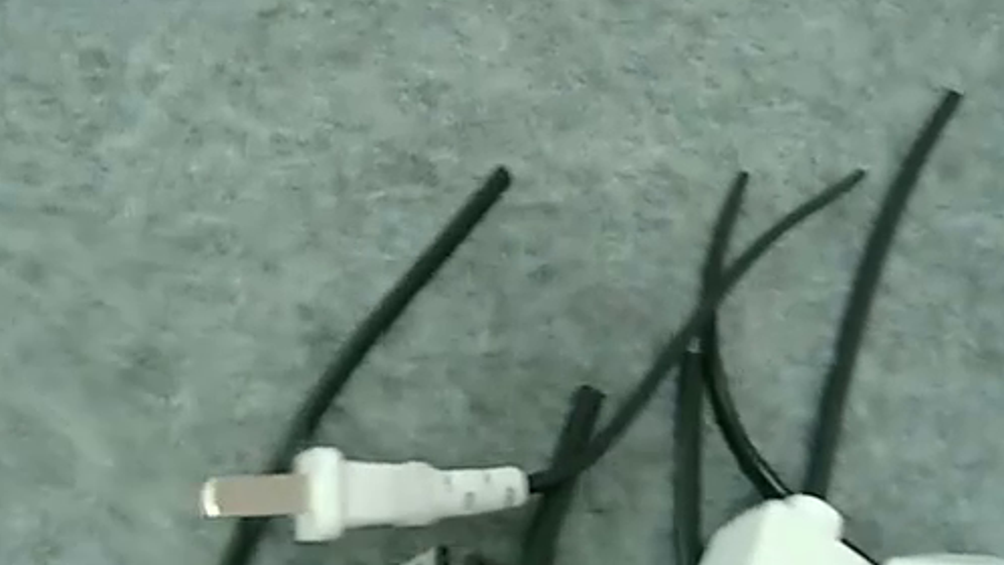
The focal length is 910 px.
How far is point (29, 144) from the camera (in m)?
0.178
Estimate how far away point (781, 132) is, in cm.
23.8
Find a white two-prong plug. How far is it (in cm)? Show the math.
Position in the image: (386, 493)
Opposite edges: (200, 494), (529, 494)
Apparent span = 529 − 200 = 329 px
True span ≈ 5.6 cm
Distance from the camera = focal length × true span / apparent span = 910 × 5.6 / 329 = 15.5 cm
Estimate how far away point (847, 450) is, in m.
0.203
